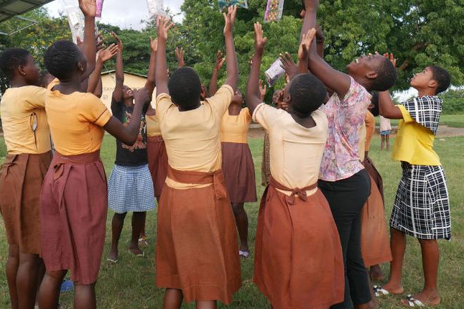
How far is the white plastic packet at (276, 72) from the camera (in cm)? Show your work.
Opposite edges: (282, 63), (266, 80)
Real size ≈ 26.8 cm
Size in pixels = sqrt((282 - 266)^2 + (80 - 63)^2) = 23 px
Focal length ≈ 380 px
Depth = focal length * real size / size in pixels = 380 * 26.8 / 23 = 442.8 cm
